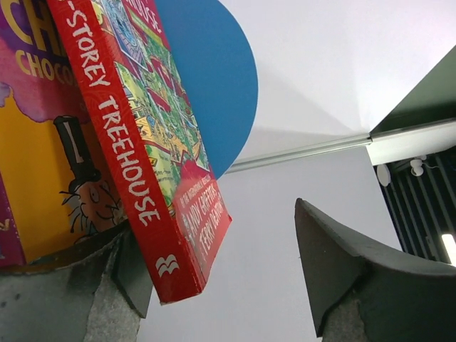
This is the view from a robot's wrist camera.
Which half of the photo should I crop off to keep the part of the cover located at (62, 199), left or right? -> right
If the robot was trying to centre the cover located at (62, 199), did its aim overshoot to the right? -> yes
